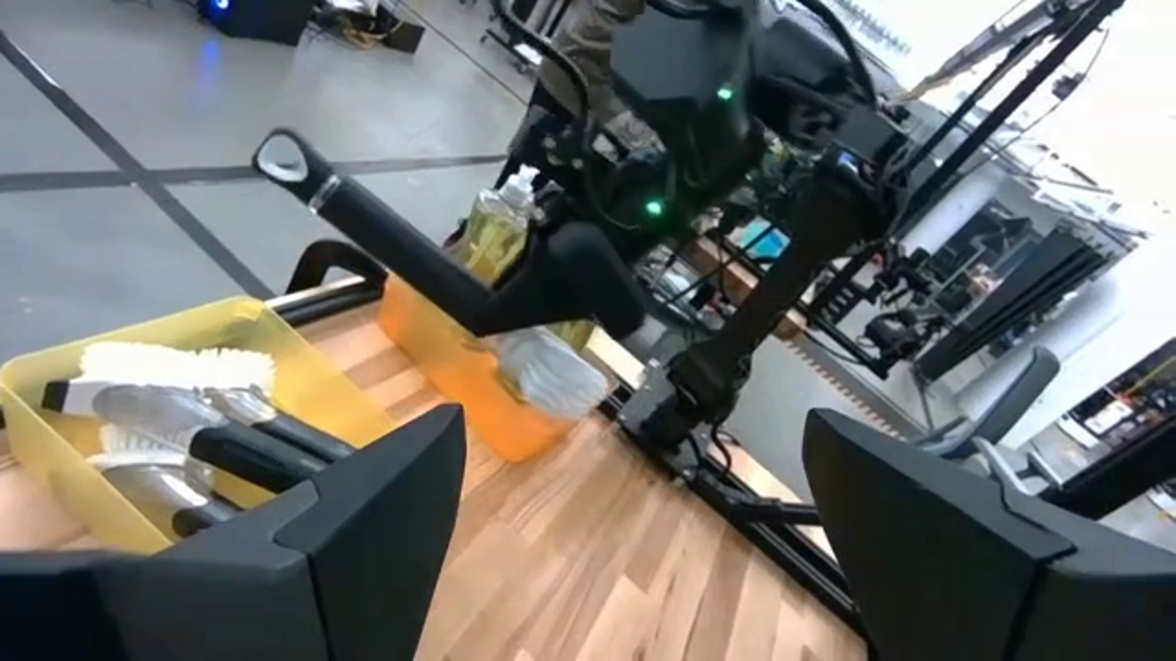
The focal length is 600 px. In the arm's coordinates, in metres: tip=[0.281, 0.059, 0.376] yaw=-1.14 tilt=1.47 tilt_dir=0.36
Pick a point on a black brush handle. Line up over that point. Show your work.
Black brush handle: pixel (247, 452)
Going straight down, the gripper lands: below the image
Error right in the image ≈ -0.097 m
Error up in the image ≈ 0.220 m
Image right, in the arm's axes = (cos(yaw), sin(yaw)) = (cos(-1.14), sin(-1.14)) = (0.418, -0.909)
Image up, in the arm's axes = (-sin(yaw), cos(yaw)) = (0.909, 0.418)
Move = error right · image right + error up · image up = -0.097 · (0.418, -0.909) + 0.220 · (0.909, 0.418) = (0.159, 0.180) m
Target = tip + move = (0.281, 0.059) + (0.159, 0.180) = (0.440, 0.239) m
Distance to move = √(0.159² + 0.180²) = 0.240 m
Already lined up (within 0.02 m)? 0.240 ≥ 0.02, so no
